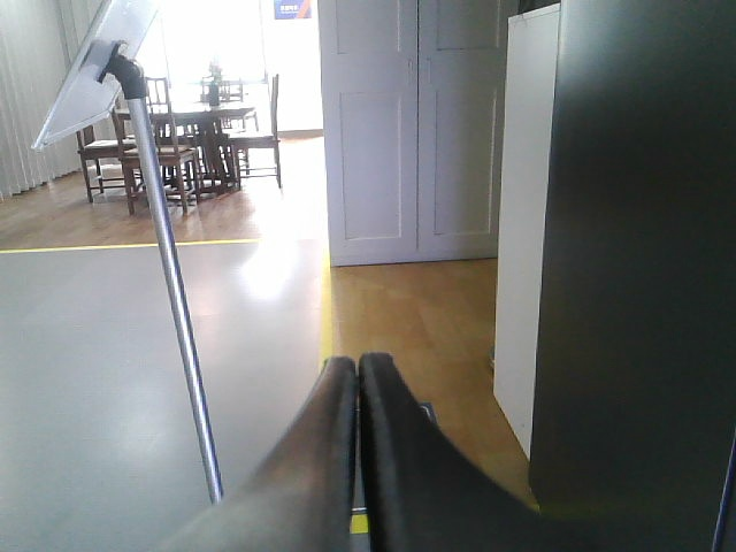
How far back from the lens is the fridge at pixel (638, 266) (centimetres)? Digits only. 80
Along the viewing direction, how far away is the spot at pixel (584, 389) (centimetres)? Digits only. 101
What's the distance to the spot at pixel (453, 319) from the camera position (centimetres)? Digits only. 205
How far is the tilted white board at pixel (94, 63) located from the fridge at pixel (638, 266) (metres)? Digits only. 0.73
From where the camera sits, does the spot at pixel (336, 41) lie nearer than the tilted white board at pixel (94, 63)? no
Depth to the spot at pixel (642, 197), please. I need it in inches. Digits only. 31
